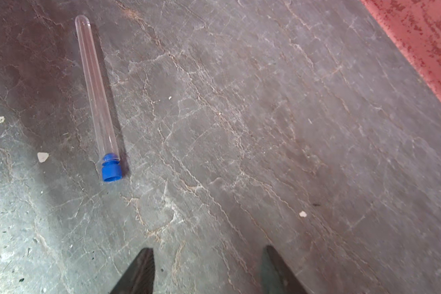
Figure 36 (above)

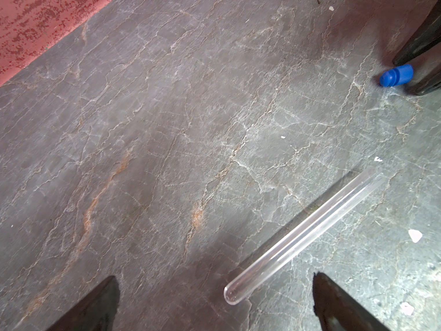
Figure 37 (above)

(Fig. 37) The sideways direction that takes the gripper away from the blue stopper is left.
